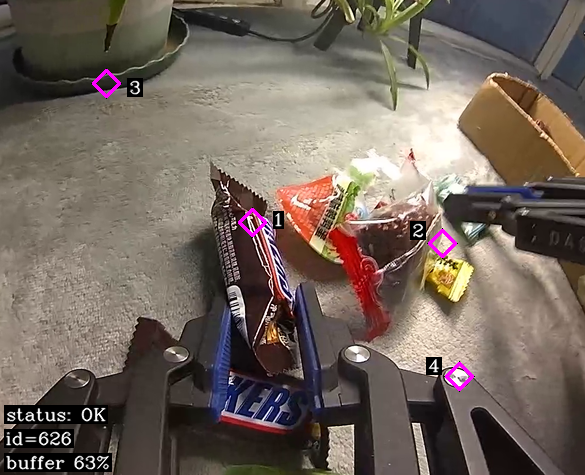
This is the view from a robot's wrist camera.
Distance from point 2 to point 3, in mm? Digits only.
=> 237
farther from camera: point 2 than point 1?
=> yes
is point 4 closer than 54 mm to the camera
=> no
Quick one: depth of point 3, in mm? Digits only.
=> 173
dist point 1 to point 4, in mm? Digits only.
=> 88
